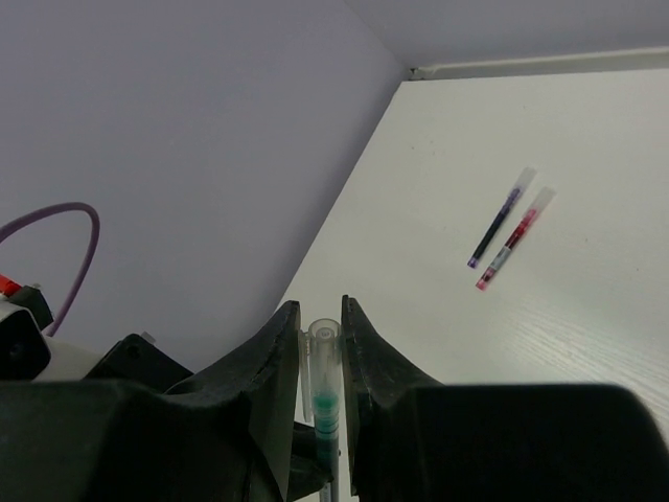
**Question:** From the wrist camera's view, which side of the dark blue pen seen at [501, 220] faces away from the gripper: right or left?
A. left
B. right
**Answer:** B

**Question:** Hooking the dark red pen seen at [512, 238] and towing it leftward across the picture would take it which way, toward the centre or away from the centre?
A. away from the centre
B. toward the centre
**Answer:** B

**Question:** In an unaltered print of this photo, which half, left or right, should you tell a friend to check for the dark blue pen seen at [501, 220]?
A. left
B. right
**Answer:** B

